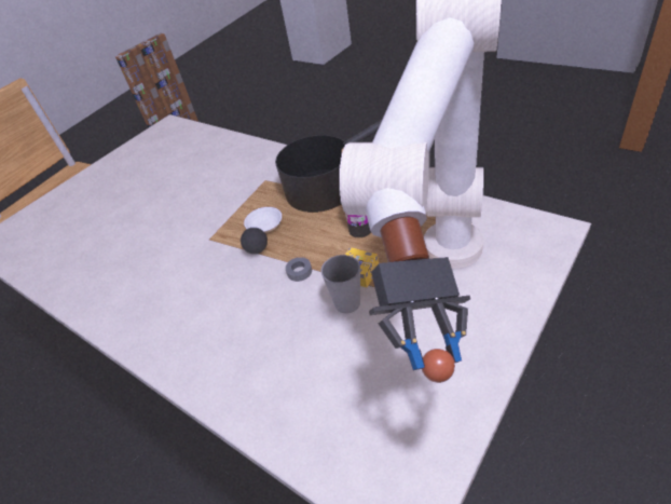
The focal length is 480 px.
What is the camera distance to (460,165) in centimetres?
87.0

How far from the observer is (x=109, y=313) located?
1.113 metres

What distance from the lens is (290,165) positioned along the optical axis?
1.348m

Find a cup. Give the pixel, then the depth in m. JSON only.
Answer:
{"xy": [343, 290], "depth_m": 0.945}

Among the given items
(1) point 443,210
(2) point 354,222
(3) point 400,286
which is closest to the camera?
(3) point 400,286

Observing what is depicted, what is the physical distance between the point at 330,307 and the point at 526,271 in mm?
425

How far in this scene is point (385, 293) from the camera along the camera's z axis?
0.572m

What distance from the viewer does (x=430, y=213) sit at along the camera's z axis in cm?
97.8

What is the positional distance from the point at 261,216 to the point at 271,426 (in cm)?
59.3

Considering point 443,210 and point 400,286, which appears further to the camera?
point 443,210

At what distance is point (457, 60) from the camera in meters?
0.642

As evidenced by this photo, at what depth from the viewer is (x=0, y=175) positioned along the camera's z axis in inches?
73.56

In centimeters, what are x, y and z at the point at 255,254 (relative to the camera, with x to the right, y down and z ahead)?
(-19.7, 0.5, 116.7)

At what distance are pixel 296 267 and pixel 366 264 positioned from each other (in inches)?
7.12

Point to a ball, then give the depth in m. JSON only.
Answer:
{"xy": [438, 365], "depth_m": 0.548}

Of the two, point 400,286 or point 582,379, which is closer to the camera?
point 400,286

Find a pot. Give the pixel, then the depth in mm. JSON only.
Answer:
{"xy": [315, 163], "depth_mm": 1385}

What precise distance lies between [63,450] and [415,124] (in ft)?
5.485

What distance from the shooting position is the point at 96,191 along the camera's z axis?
151.0 cm

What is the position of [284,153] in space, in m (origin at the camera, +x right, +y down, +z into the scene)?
(-0.141, -0.269, 1.310)
